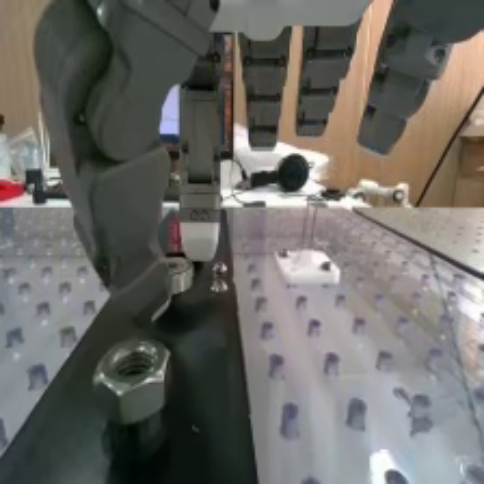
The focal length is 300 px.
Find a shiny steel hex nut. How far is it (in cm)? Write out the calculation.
Location: (130, 381)
Edge pixels: (93, 378), (164, 385)
Span in the image = √((164 − 93)² + (385 − 378)²) = 71 px
Real span ≈ 1.8 cm
Distance from the camera = focal length × real span / span in the image = 300 × 1.8 / 71 = 7.6 cm
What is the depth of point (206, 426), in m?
0.086
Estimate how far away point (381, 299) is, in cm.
17.9
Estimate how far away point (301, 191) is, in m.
1.030
